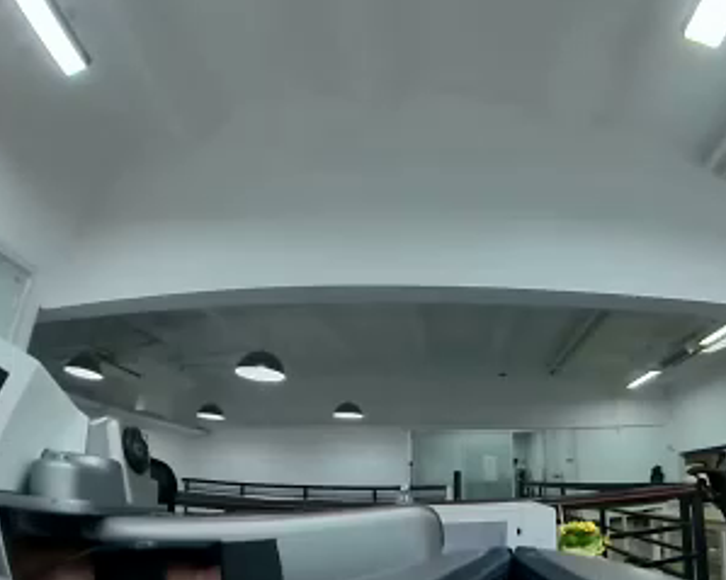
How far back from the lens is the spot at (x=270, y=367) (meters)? Estimated at 3.841 meters.
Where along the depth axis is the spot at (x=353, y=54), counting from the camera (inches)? Depth: 95.2 inches.
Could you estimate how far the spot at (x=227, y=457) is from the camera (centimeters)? Estimated at 602.3 centimeters.
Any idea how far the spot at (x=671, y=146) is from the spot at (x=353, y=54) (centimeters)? approx 241.4 centimeters
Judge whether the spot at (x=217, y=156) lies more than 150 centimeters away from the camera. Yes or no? yes
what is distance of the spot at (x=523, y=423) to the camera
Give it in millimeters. I'd say 4965 millimeters.
